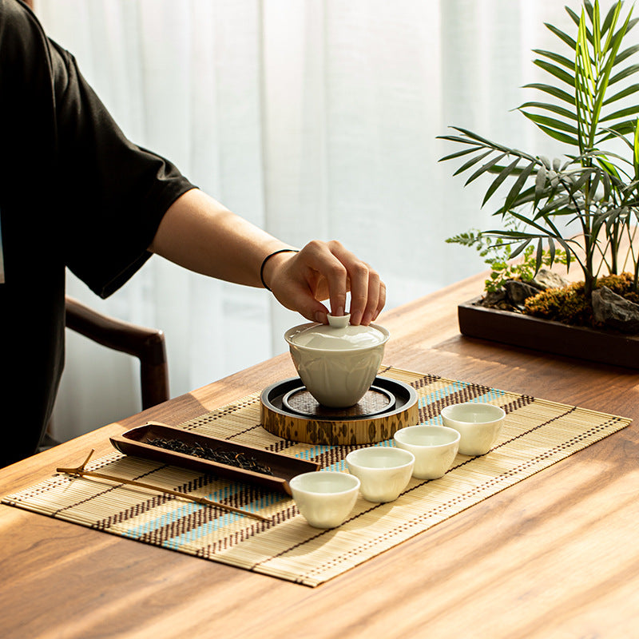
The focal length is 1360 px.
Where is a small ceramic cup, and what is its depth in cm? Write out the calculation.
Pixel: (324, 497)
Endpoints: (293, 494), (356, 498)
Apparent size = sqrt((356 - 293)**2 + (498 - 494)**2) = 63 px
Real size ~ 5.4 cm
Distance from the camera = focal length * real size / apparent size = 1360 * 5.4 / 63 = 116.6 cm
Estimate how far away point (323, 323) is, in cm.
140.5
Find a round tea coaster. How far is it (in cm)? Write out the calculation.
Pixel: (338, 418)
Endpoints: (259, 414), (418, 413)
Apparent size = sqrt((418 - 259)**2 + (414 - 413)**2) = 159 px
Real size ~ 15.8 cm
Distance from the camera = focal length * real size / apparent size = 1360 * 15.8 / 159 = 135.1 cm
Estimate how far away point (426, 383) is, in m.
1.490
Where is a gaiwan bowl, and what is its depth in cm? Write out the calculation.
Pixel: (337, 359)
Endpoints: (291, 354), (380, 363)
Apparent size = sqrt((380 - 291)**2 + (363 - 354)**2) = 89 px
Real size ~ 9.0 cm
Distance from the camera = focal length * real size / apparent size = 1360 * 9.0 / 89 = 137.5 cm
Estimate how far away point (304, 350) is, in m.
1.354
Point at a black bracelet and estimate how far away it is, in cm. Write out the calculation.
Pixel: (268, 258)
Endpoints: (259, 278), (286, 248)
Apparent size = sqrt((286 - 259)**2 + (278 - 248)**2) = 40 px
Real size ~ 4.5 cm
Distance from the camera = focal length * real size / apparent size = 1360 * 4.5 / 40 = 153.0 cm
